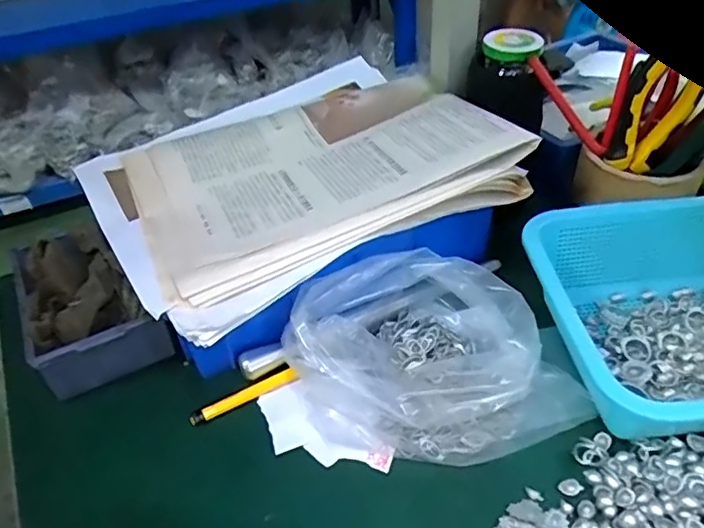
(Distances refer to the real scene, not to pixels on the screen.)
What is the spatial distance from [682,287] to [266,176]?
350 mm

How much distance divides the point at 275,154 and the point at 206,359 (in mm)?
170

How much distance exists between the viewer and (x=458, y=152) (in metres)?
0.411

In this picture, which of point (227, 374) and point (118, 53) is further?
point (118, 53)

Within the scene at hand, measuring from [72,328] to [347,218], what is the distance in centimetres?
22.0

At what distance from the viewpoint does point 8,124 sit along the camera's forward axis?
2030 mm

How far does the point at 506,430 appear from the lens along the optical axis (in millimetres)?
387

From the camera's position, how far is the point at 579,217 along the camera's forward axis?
0.447m

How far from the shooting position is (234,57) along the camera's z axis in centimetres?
171.6

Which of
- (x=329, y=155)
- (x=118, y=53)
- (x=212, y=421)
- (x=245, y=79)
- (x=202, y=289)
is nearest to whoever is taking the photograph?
(x=202, y=289)

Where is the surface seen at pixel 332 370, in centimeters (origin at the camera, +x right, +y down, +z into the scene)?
(-1.3, 7.1, 38.5)

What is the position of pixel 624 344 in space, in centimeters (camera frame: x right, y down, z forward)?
(20.4, 6.0, 43.1)

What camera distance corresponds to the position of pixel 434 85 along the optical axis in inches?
20.15

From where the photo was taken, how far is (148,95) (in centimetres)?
183.1

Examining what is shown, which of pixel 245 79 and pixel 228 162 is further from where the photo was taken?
pixel 245 79

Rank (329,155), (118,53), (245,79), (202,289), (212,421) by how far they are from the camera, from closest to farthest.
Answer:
1. (202,289)
2. (212,421)
3. (329,155)
4. (118,53)
5. (245,79)

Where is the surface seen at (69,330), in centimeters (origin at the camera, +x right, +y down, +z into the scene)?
(-20.8, 4.9, 42.2)

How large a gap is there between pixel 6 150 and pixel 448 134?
6.997 feet

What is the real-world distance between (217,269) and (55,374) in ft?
0.494

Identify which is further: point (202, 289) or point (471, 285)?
point (471, 285)

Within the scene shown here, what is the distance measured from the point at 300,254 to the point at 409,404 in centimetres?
12.1

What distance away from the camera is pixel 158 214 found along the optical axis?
423mm

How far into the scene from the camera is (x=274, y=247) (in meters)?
0.373
